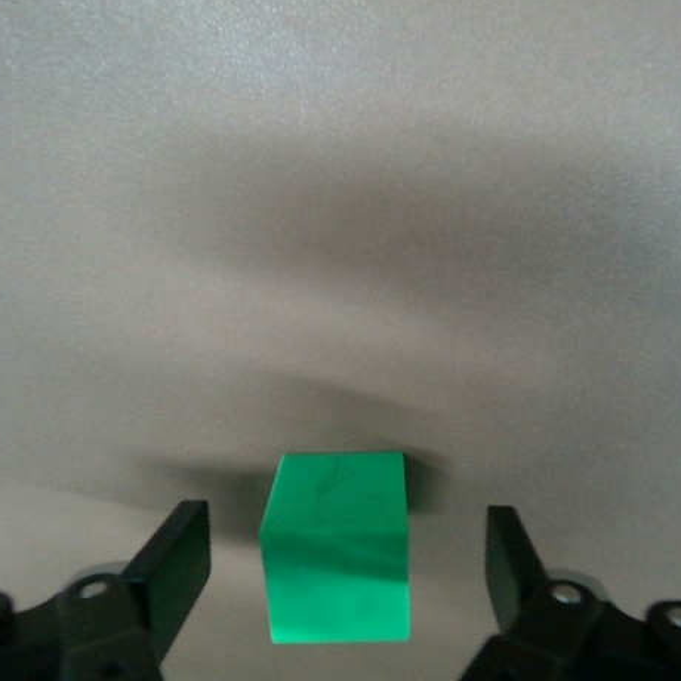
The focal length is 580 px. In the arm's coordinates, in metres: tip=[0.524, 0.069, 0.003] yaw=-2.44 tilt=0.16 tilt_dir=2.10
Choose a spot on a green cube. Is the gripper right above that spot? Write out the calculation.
Green cube: pixel (336, 544)
Where the gripper would land: (347, 548)
Gap right in the image ~ 0.001 m
Gap up in the image ~ 0.023 m
Image right, in the arm's axes = (cos(yaw), sin(yaw)) = (cos(-2.44), sin(-2.44)) = (-0.764, -0.645)
Image up, in the arm's axes = (-sin(yaw), cos(yaw)) = (0.645, -0.764)
Move = gap right * image right + gap up * image up = 0.001 * (-0.764, -0.645) + 0.023 * (0.645, -0.764) = (0.014, -0.018) m
Target = tip + move = (0.524, 0.069) + (0.014, -0.018) = (0.538, 0.051) m
Distance to move = sqrt(0.014**2 + (-0.018)**2) = 0.023 m
Lined up (within 0.02 m)? 0.023 >= 0.02, so no
